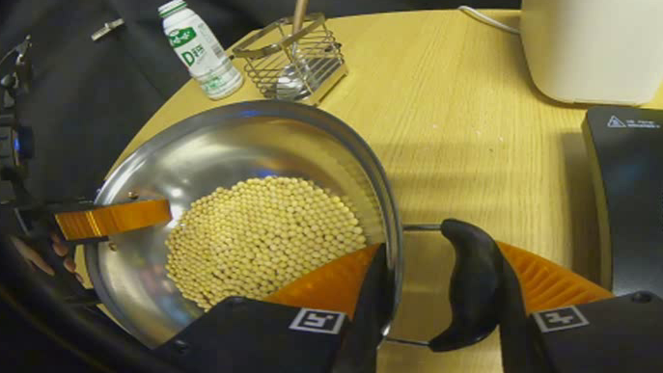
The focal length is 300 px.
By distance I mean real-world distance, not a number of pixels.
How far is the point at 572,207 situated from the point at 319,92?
28.7cm

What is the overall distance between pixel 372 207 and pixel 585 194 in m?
0.16

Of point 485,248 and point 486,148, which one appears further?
point 486,148

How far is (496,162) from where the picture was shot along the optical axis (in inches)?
7.97

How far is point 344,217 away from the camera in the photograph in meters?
0.20

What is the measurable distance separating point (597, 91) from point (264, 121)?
0.29 m

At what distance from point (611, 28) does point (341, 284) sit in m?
0.26

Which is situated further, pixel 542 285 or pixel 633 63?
pixel 633 63

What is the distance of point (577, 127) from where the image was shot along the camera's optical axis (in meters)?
0.18

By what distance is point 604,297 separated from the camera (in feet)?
0.19

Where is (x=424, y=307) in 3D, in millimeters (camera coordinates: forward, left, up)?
(166, -51, -91)

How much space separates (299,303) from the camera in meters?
0.10

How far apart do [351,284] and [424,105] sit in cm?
22.7

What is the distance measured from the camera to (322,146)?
0.20 meters

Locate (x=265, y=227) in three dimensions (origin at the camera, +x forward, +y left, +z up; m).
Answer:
(0.221, 0.054, -0.037)

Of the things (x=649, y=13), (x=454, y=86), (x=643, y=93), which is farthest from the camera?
(x=454, y=86)

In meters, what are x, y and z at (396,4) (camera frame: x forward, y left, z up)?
(0.519, -0.109, 0.455)

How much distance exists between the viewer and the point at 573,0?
10.6 centimetres

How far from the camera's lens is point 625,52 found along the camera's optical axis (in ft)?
0.36

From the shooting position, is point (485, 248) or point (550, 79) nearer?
point (485, 248)

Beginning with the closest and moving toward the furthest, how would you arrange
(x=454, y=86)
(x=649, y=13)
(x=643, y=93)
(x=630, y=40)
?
(x=649, y=13) < (x=630, y=40) < (x=643, y=93) < (x=454, y=86)

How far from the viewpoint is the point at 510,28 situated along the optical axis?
294mm
